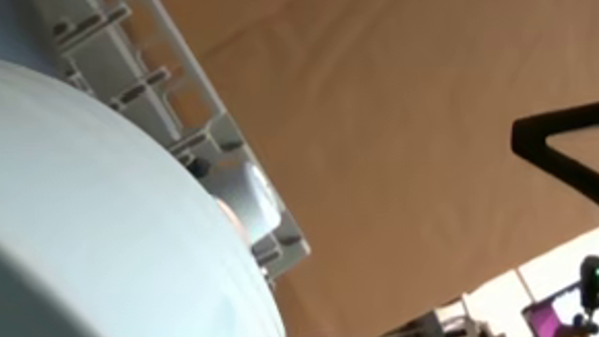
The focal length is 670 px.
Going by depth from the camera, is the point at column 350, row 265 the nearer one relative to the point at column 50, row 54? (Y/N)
N
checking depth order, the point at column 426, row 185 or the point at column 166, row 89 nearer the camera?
The point at column 166, row 89
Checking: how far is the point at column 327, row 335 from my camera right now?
Around 85.9 cm
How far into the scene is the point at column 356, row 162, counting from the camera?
Around 78.7 cm
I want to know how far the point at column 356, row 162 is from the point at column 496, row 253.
Around 20.9 cm
